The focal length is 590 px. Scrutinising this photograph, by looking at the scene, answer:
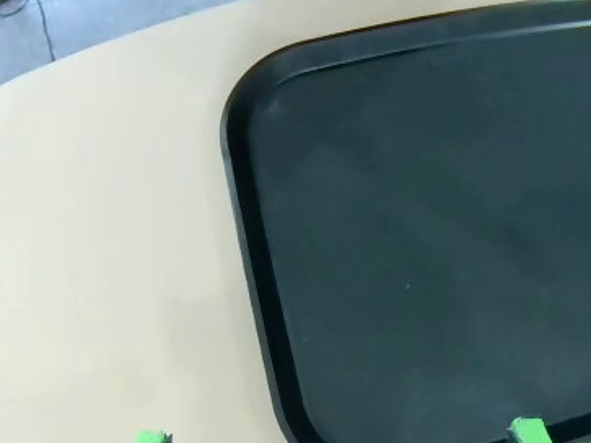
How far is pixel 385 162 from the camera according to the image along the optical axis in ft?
1.108

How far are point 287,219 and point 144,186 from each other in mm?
94

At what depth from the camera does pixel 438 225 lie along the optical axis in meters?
0.321

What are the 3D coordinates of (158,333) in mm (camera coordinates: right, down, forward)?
(-78, 62, 324)

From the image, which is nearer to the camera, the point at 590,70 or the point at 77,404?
the point at 77,404

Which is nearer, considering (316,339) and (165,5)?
(316,339)

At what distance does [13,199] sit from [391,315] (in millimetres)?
256

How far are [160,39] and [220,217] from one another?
0.475 ft

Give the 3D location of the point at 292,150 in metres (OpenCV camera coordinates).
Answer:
(-0.002, -0.042, 0.347)

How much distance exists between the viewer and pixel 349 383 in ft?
0.978

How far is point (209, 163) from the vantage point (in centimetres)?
35.5

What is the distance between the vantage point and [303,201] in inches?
13.21

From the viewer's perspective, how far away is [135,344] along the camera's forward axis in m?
0.323

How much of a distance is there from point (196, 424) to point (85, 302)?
100mm

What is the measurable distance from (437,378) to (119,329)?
18.0cm

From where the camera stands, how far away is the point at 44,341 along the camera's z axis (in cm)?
33.0

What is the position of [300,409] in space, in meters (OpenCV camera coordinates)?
(0.002, 0.097, 0.294)

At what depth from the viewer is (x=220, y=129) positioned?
34.5 cm

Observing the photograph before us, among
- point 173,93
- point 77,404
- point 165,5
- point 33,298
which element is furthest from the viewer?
point 165,5

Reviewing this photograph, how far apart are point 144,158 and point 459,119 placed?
195 mm

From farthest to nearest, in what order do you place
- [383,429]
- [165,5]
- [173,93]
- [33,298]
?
[165,5]
[173,93]
[33,298]
[383,429]

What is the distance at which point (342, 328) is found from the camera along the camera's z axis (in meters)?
0.308

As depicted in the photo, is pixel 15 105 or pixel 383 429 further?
pixel 15 105
